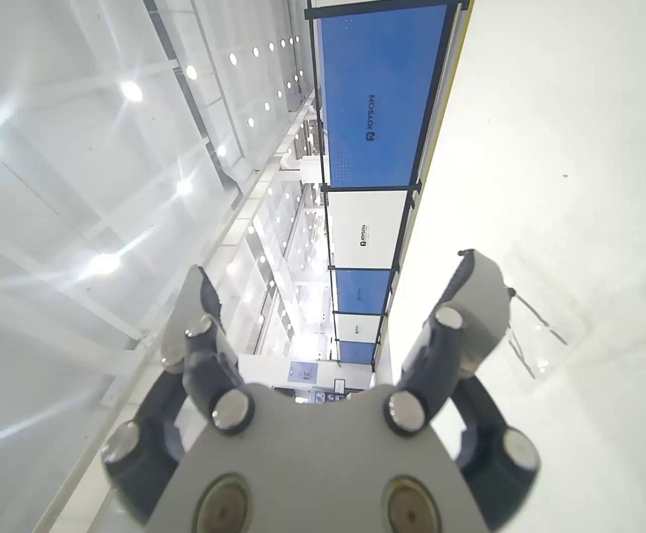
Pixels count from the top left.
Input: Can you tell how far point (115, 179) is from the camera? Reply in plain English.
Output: From the lens, point (115, 179) is about 266 cm away.
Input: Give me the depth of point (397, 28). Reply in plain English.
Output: In this image, the depth of point (397, 28) is roughly 108 cm.
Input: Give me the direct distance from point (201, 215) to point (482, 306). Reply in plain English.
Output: Going straight from point (201, 215) to point (482, 306) covers 454 cm.
